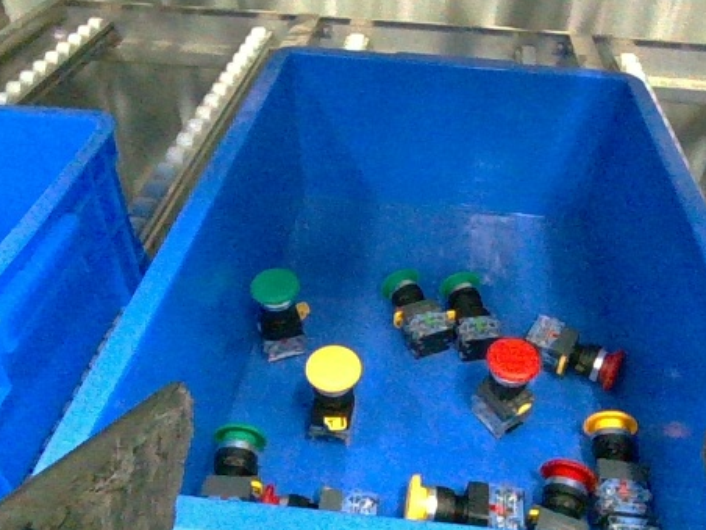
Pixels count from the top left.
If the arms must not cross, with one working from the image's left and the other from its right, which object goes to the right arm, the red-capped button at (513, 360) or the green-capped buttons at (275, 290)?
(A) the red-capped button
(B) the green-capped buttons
A
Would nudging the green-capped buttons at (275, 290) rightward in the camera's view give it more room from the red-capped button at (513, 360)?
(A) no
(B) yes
A
